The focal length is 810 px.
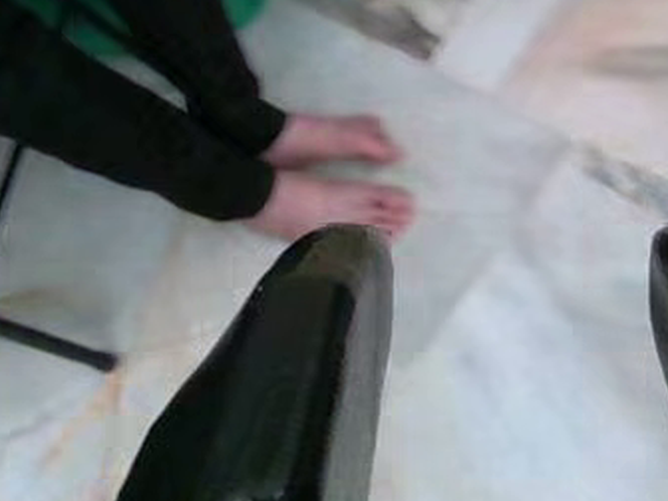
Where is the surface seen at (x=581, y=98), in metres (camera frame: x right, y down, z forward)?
(0.268, -0.165, 0.841)

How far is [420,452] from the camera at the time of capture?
0.767 meters

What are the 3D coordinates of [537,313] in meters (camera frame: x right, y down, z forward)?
(0.198, 0.061, 0.772)

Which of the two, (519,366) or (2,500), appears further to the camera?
(2,500)

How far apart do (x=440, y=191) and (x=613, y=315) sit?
235mm

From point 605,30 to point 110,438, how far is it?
701 millimetres

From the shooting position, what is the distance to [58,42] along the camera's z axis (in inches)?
28.91

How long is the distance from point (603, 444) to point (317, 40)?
2.021 ft

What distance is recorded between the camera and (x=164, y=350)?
3.107ft

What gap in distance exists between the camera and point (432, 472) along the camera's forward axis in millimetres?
754

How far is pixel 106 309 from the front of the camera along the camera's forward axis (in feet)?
3.302

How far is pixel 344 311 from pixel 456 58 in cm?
90.0

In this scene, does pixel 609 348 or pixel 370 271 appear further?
pixel 609 348

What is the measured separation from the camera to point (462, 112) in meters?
0.900

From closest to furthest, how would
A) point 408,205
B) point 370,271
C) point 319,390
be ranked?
point 319,390 < point 370,271 < point 408,205

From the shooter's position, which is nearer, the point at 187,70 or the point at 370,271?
the point at 370,271

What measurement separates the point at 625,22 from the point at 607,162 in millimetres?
177

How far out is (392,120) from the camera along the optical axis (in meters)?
0.936

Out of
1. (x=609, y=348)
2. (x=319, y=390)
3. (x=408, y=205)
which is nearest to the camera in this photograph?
(x=319, y=390)

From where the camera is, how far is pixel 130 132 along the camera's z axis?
0.789 meters

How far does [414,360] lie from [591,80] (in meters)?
0.357

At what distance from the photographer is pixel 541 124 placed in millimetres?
851

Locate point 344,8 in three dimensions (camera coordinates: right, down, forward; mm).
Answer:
(14, -315, 1043)
